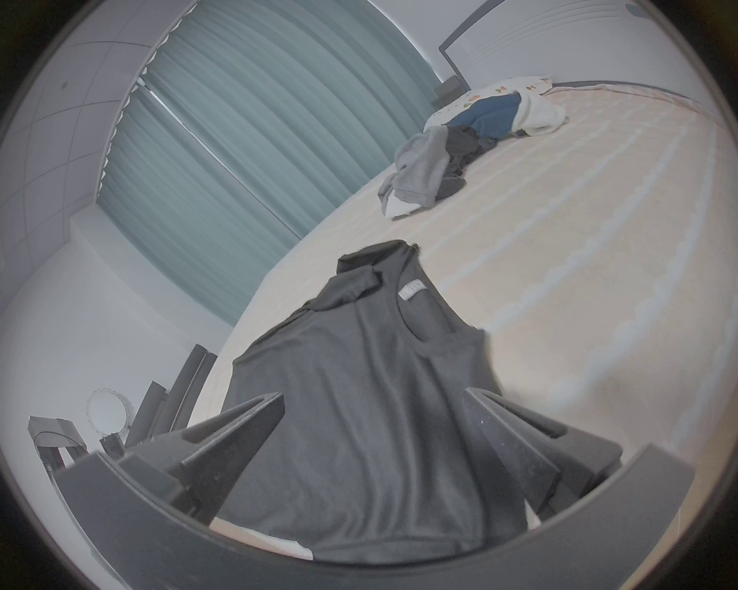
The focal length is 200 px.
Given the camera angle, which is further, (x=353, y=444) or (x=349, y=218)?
(x=349, y=218)

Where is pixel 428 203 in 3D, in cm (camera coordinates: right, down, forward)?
(11.1, -17.0, 34.6)

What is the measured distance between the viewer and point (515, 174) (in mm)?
249

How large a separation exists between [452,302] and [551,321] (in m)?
0.095

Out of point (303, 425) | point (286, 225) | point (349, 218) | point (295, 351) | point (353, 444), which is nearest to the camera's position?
point (353, 444)

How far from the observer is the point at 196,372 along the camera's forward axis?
1.704 meters

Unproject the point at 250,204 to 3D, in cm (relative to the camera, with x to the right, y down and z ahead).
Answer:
(-102.3, -78.5, 148.5)

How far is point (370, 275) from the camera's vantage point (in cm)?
29.2

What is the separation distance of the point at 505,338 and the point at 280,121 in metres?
1.793

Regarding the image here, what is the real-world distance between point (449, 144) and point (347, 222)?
1.553ft

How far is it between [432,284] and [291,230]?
170.2 cm

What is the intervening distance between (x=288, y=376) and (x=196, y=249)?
229.1 centimetres

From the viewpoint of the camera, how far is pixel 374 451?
0.142m

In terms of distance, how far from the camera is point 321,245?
78.1 cm

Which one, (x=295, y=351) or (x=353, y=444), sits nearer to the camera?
(x=353, y=444)

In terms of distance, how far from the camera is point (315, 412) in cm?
21.4

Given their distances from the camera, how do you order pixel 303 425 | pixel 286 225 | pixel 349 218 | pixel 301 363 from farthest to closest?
pixel 286 225
pixel 349 218
pixel 301 363
pixel 303 425

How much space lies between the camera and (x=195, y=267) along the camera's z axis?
5.964 feet

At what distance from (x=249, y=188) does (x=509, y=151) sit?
1.801 m

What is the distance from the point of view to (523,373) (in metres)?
0.113

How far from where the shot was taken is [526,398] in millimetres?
102

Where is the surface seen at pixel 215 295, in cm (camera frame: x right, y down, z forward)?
(-187.9, 0.7, 208.2)
